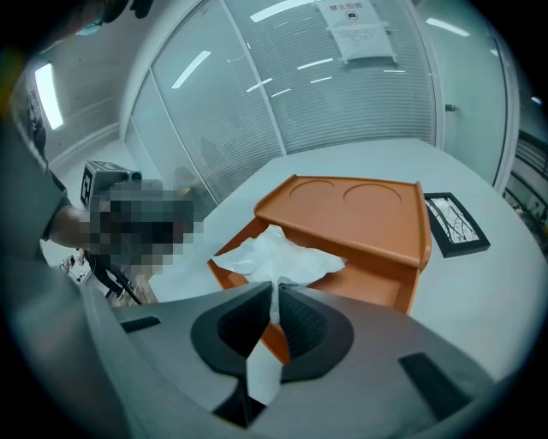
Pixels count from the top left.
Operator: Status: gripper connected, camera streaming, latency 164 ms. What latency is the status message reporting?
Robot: 164 ms
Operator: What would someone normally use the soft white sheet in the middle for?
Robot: Wiping or cleaning up
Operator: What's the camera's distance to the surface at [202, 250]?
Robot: 32.4 cm.
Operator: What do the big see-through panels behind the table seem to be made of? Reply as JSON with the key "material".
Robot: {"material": "glass"}
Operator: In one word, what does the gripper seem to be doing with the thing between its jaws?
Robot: Pulling
